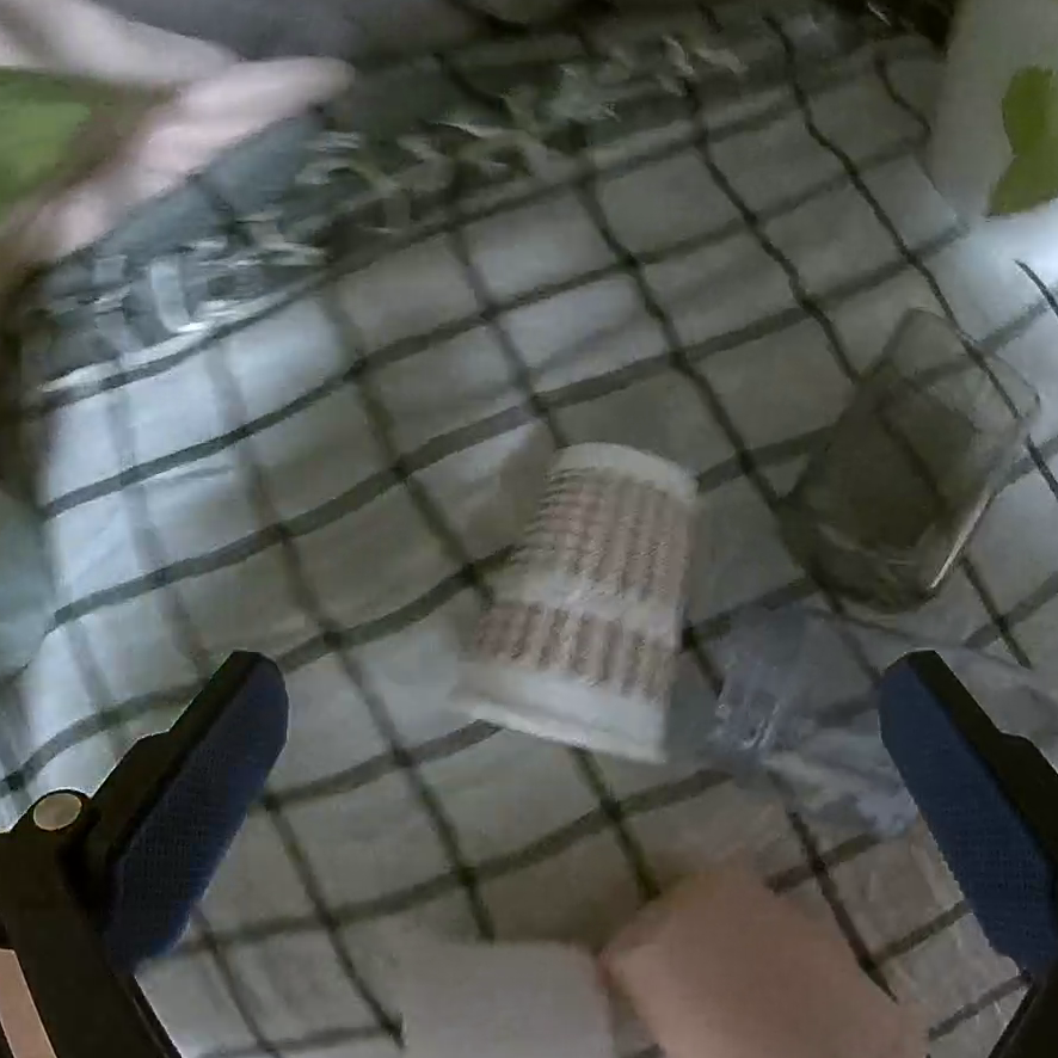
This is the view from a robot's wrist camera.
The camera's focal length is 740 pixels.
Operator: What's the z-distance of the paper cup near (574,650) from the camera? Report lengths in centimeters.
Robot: 20.4 cm.
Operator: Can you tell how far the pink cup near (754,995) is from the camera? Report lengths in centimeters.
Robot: 17.5 cm.
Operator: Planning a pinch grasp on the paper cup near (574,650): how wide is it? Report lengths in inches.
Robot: 2.2 in.
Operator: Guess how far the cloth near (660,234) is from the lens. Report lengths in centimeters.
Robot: 31.6 cm.
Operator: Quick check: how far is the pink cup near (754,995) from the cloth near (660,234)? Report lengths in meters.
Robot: 0.299 m.
